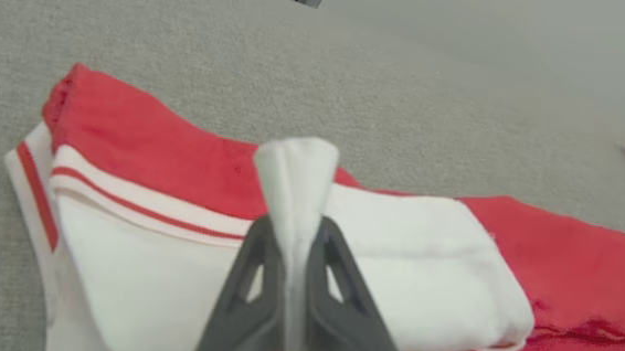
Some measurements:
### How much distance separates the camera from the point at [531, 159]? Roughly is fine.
38 cm.

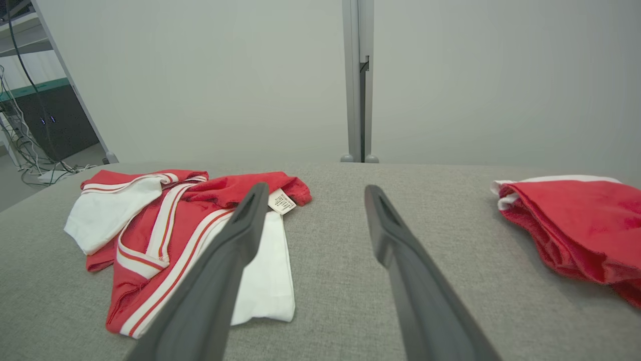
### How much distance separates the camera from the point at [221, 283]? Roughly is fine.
6 cm.

